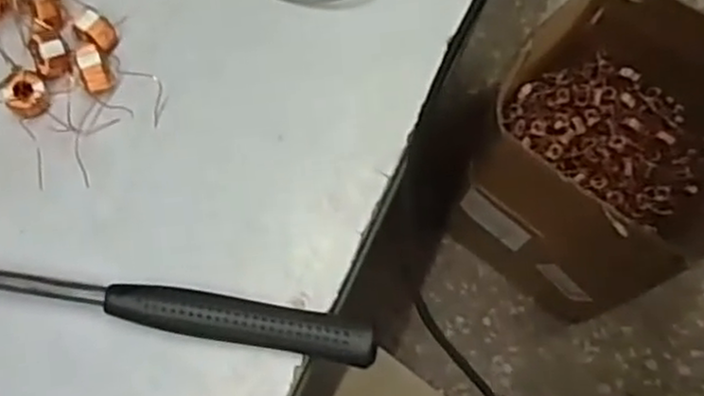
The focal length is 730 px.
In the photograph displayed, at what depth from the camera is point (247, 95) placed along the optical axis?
0.41 m

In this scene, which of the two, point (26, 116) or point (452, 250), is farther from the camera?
point (452, 250)

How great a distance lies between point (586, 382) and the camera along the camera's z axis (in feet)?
3.55

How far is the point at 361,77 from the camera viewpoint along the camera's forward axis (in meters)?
0.41

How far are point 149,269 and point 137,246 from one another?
15 millimetres

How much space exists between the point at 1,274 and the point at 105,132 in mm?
94

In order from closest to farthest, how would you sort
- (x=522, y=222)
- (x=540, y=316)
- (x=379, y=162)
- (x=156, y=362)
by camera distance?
(x=156, y=362)
(x=379, y=162)
(x=522, y=222)
(x=540, y=316)

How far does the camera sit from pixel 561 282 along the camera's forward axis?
3.249 ft

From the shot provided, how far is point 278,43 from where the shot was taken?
41.8 cm

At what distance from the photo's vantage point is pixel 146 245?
0.38 meters

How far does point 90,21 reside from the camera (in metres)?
0.39

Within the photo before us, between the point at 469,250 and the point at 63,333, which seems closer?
the point at 63,333

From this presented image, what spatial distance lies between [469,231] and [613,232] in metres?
0.32

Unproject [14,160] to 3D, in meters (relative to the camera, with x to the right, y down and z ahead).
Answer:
(-0.185, -0.021, 0.380)

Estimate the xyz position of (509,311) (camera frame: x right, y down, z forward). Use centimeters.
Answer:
(22.6, 16.6, 110.6)

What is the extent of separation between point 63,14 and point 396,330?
797 mm

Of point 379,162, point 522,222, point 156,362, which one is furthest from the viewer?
point 522,222

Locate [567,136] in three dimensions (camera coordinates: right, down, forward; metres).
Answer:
(0.291, -0.084, 1.049)

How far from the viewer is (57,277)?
14.35 inches

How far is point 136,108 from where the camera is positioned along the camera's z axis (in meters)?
0.39

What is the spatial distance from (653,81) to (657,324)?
0.35m

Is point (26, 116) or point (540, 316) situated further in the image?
point (540, 316)

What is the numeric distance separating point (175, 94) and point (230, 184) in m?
0.06
